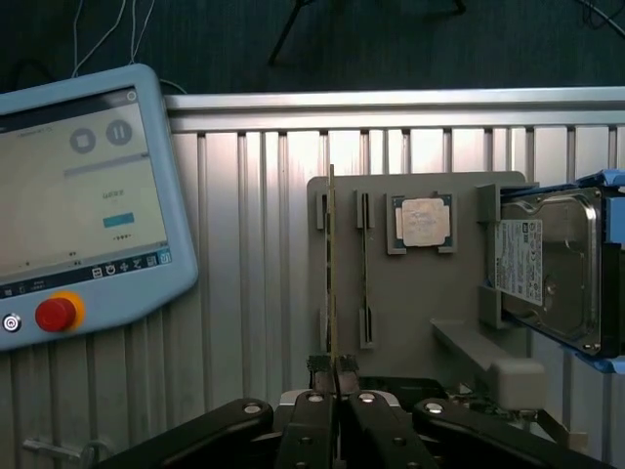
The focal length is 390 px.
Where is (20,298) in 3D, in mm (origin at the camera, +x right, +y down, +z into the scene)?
(-263, 54, 344)

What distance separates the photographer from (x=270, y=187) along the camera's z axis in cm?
37.6

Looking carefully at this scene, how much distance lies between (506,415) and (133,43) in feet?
4.500

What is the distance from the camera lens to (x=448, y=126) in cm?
37.1

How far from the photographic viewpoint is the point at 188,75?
118.5 centimetres

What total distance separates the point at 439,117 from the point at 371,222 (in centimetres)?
12.8

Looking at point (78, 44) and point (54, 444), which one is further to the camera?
point (78, 44)

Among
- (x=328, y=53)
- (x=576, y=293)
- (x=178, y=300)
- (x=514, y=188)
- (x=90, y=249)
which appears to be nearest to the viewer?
(x=576, y=293)

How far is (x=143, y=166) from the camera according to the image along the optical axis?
345 millimetres

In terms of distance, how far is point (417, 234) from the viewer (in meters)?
0.352

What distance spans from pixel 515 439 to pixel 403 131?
12.93 inches

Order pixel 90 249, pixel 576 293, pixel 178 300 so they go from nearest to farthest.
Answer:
1. pixel 576 293
2. pixel 90 249
3. pixel 178 300

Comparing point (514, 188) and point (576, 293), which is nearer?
point (576, 293)

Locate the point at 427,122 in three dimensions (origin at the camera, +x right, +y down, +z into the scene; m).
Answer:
(0.112, -0.113, 0.371)

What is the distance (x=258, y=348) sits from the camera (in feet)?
1.248

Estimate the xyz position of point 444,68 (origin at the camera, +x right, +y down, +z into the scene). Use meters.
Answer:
(0.406, -0.519, 1.162)

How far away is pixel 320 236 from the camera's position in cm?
36.8

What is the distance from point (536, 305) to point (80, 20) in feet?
4.893

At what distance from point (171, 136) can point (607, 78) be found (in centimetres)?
137.6

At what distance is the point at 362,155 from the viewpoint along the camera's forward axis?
375 mm

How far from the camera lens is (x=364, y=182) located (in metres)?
0.366

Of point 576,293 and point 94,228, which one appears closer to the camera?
point 576,293

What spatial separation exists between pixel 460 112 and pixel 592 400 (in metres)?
0.312
